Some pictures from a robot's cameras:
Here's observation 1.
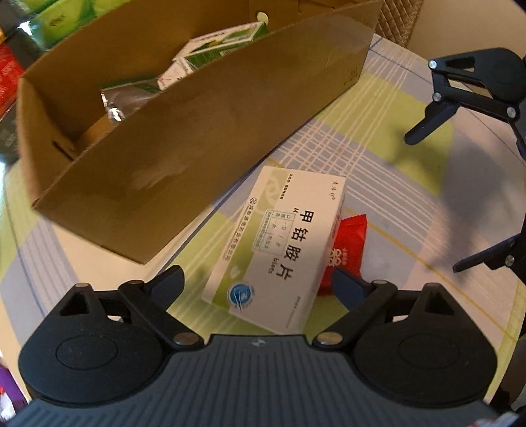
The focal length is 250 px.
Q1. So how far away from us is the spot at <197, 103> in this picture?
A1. Roughly 0.115 metres.

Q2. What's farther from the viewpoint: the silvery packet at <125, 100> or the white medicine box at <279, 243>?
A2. The silvery packet is deeper.

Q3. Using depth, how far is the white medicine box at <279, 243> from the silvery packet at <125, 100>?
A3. My estimate is 0.218 metres.

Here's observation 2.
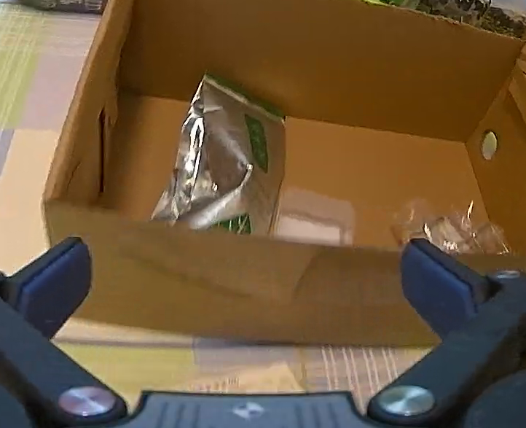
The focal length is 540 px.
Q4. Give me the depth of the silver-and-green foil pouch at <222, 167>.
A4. It's 0.371 metres away.

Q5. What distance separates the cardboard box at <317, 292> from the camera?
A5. Depth: 0.283 metres.

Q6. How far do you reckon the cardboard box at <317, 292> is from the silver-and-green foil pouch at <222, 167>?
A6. The distance is about 0.127 metres.

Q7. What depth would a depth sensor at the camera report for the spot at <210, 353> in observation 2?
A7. 0.338 metres or so.

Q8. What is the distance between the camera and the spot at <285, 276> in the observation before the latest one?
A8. The spot at <285, 276> in the observation before the latest one sits about 0.139 metres away.

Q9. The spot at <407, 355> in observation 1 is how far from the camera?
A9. 0.046 metres, roughly.

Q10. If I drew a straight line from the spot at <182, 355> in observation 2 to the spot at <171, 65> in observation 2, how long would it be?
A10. About 0.227 metres, straight-line.

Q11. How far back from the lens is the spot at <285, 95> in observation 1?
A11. Roughly 0.175 metres from the viewpoint.

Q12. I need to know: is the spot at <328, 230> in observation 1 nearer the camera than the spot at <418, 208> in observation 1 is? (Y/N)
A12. Y

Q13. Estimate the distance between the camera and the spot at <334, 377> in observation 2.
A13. Maybe 0.347 metres.

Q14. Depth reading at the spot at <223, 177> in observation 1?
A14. 0.196 metres.

